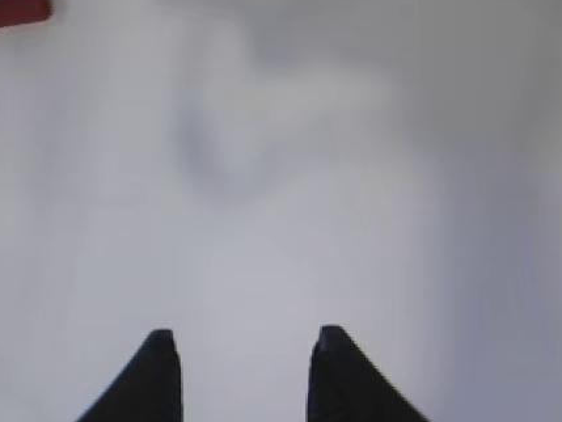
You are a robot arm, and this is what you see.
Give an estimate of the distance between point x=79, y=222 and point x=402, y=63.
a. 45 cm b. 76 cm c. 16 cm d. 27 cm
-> c. 16 cm
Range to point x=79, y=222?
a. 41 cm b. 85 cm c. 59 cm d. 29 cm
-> d. 29 cm
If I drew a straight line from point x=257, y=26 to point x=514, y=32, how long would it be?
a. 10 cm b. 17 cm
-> a. 10 cm
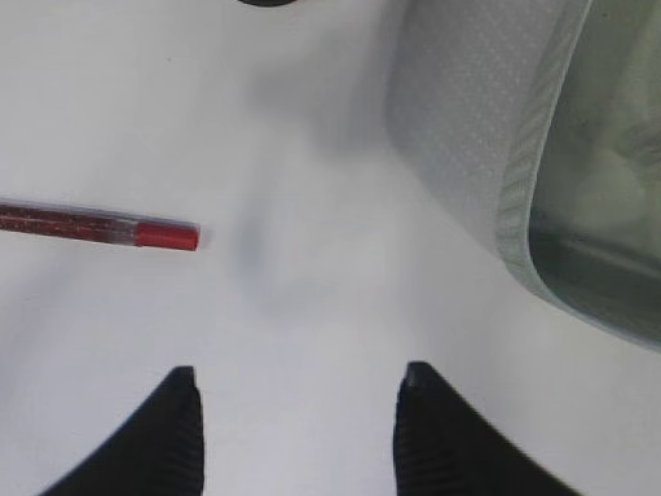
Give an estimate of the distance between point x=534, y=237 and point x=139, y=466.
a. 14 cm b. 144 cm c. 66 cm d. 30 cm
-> d. 30 cm
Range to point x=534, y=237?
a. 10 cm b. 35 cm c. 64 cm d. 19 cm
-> b. 35 cm
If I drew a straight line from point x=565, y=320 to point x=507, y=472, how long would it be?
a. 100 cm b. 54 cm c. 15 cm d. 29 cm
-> d. 29 cm
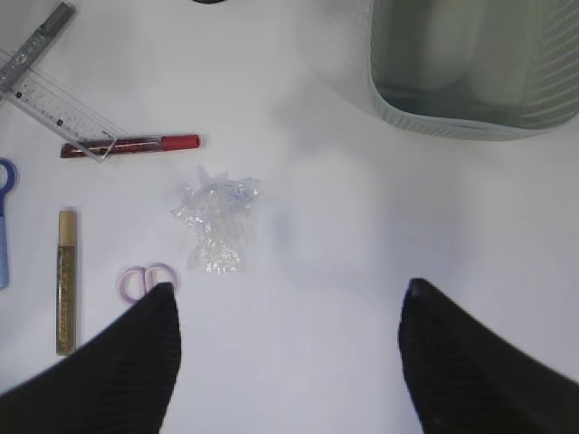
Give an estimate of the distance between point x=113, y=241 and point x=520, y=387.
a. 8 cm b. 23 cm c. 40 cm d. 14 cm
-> c. 40 cm
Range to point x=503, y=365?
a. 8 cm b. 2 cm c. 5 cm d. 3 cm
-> a. 8 cm
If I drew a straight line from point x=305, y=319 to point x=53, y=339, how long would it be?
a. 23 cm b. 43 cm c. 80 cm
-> a. 23 cm
